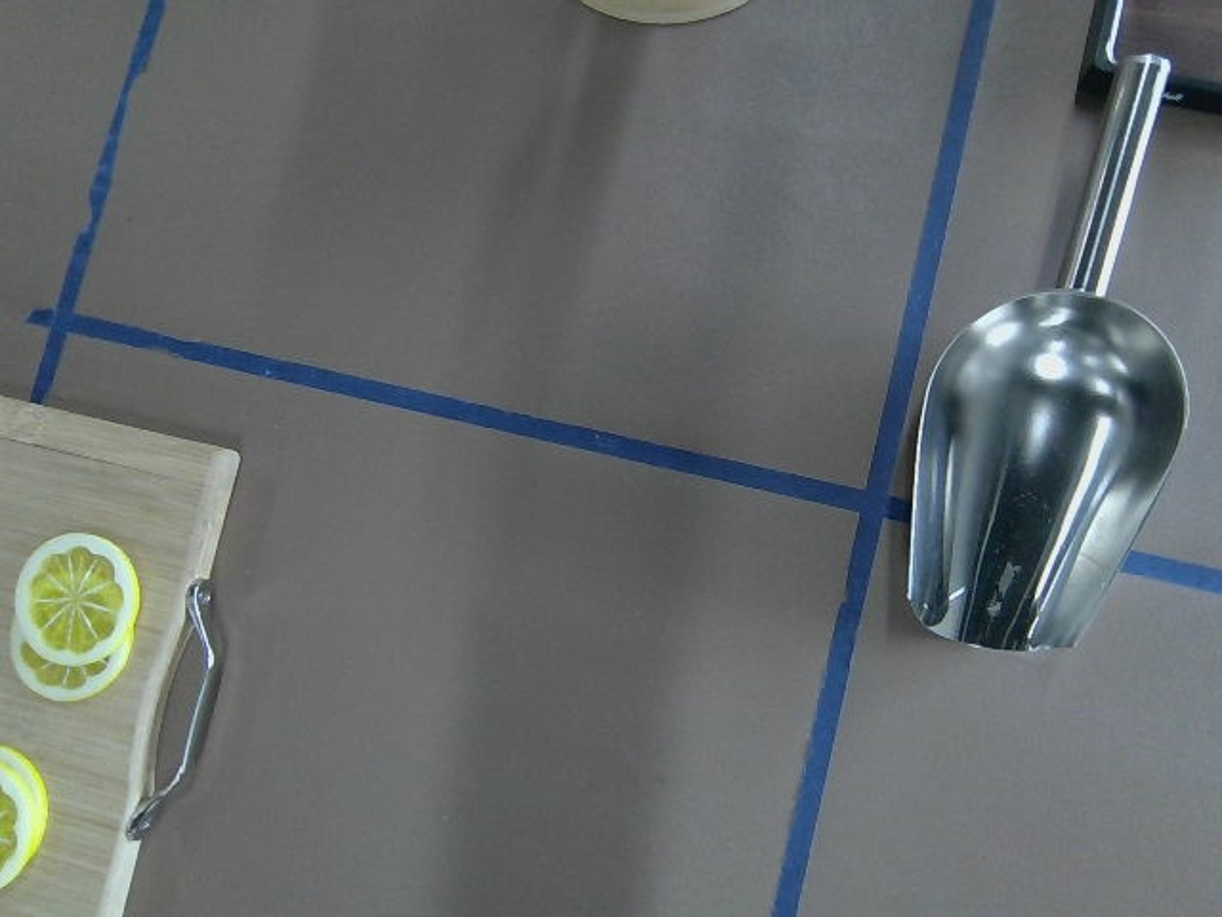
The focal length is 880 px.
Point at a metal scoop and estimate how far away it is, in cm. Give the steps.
Location: (1039, 469)
Opposite edges: (984, 314), (1188, 415)
Span in the image = sqrt((1188 - 984)^2 + (415 - 314)^2) = 228 px
True span: about 8.5 cm
Depth = focal length * true span / span in the image = 880 * 8.5 / 228 = 32.8 cm
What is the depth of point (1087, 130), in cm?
39.5
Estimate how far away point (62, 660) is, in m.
0.40
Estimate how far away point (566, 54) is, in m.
0.42
